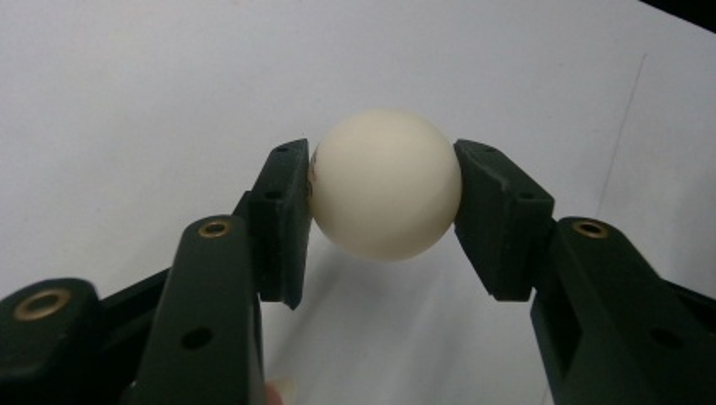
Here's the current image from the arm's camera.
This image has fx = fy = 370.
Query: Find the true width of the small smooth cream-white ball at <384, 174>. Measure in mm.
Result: 42
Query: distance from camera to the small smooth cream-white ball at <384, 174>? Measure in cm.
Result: 9.8
